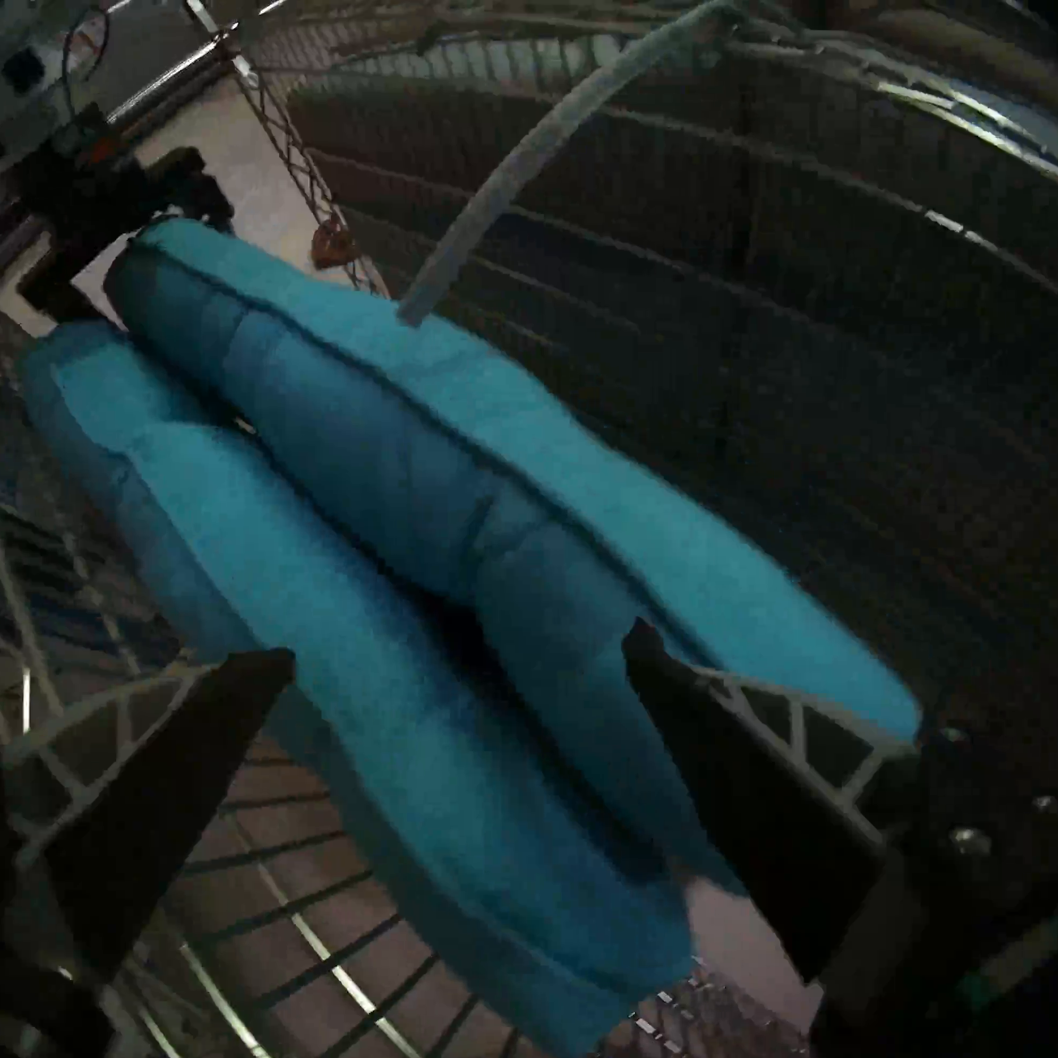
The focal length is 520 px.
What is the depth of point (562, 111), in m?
0.152
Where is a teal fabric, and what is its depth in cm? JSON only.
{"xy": [545, 908], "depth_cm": 15.1}
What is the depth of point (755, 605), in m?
0.134
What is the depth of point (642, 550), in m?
0.145
